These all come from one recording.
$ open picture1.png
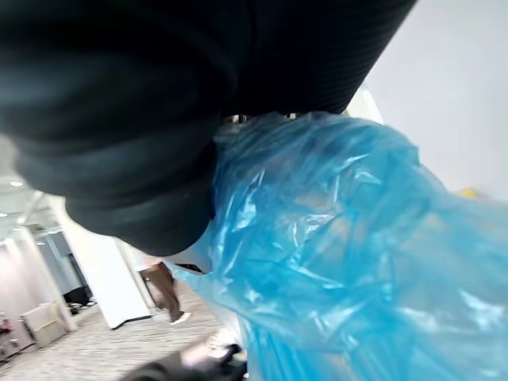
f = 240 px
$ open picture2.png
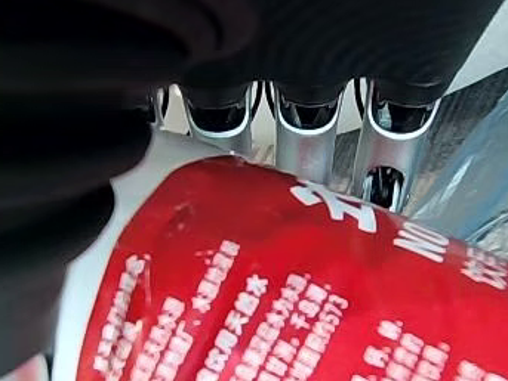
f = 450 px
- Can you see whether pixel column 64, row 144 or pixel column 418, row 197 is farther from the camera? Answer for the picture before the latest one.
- Pixel column 418, row 197.
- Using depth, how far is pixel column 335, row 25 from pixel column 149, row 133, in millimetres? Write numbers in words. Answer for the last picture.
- Thirty millimetres.
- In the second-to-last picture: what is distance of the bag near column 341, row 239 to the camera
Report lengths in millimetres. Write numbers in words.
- Eighty-one millimetres.
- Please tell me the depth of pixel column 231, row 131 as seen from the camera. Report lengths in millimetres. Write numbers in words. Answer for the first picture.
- Ninety-two millimetres.
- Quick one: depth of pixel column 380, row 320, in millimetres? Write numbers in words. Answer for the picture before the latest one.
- Seventy-eight millimetres.
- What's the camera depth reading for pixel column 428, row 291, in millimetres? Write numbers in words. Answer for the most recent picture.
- Sixty-nine millimetres.
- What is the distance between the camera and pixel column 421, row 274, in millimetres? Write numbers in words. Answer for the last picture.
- Seventy-two millimetres.
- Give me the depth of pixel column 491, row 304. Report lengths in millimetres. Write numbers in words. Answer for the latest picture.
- Sixty-eight millimetres.
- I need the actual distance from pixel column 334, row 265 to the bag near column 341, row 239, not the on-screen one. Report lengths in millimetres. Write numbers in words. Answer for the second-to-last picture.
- Nine millimetres.
